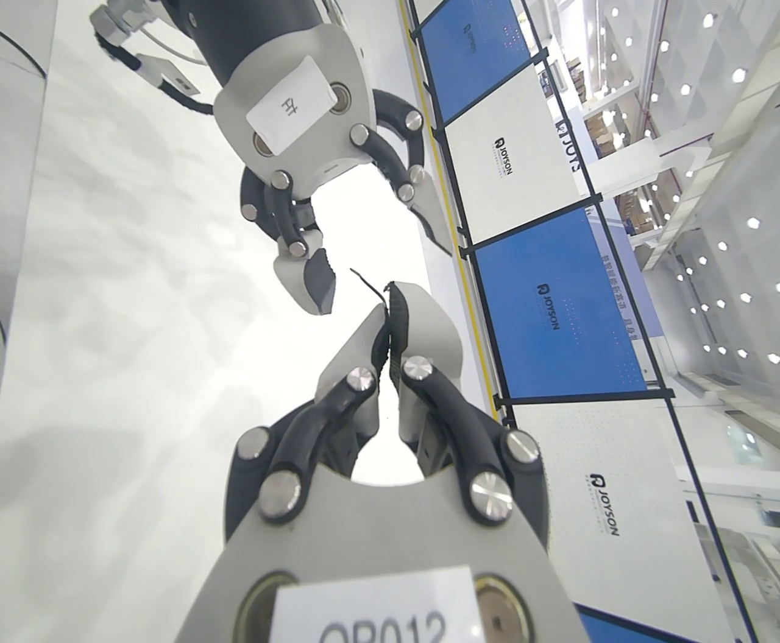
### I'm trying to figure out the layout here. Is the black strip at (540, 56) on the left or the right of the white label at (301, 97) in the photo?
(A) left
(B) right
(B)

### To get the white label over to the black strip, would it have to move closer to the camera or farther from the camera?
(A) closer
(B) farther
(B)

